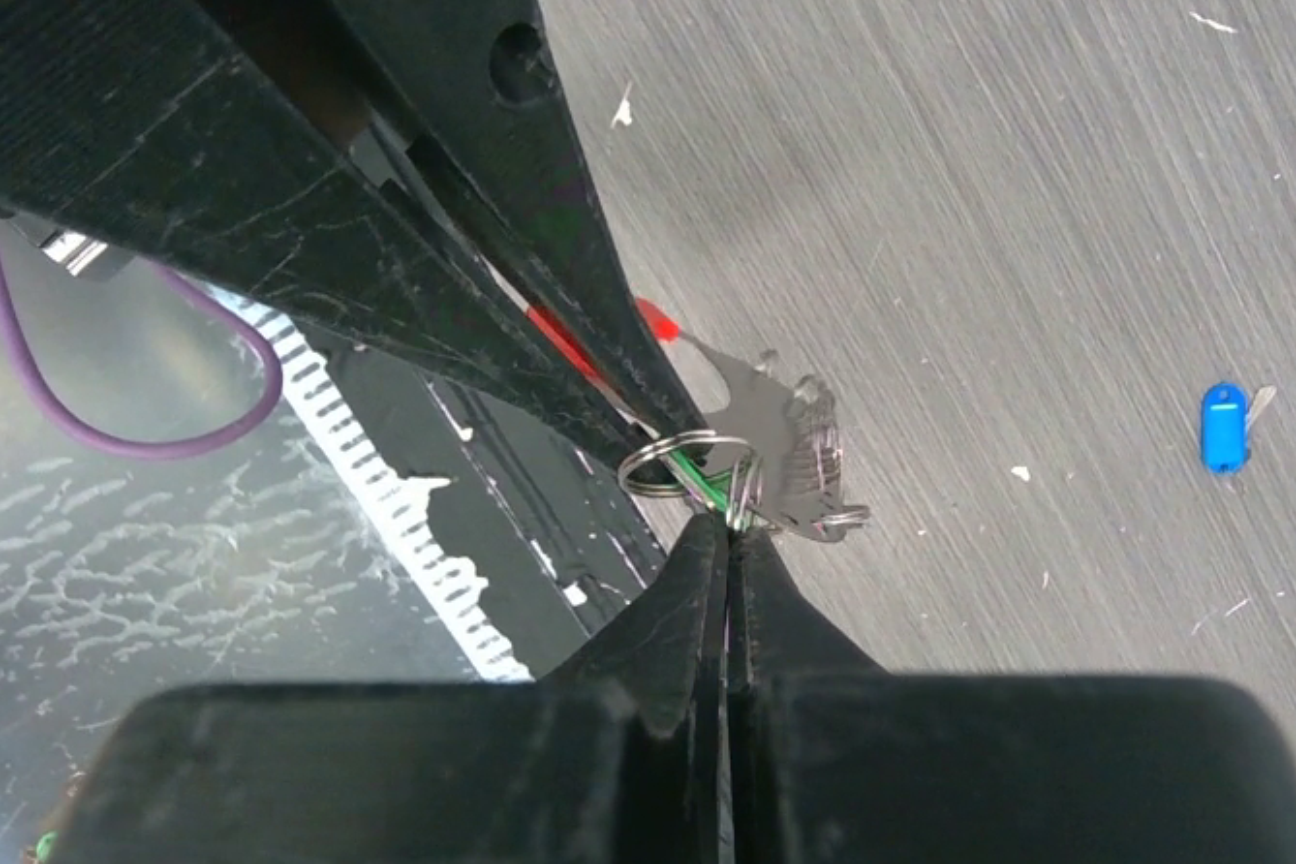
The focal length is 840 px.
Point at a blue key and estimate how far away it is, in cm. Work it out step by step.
Position in the image: (1225, 454)
Opposite edges: (1225, 382), (1225, 473)
Apparent size = 473 - 382 = 91 px
Real size ≈ 4.9 cm
Distance = focal length * real size / apparent size = 840 * 4.9 / 91 = 45.2 cm
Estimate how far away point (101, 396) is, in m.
0.434
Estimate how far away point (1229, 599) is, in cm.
47.5
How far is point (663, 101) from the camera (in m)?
0.410
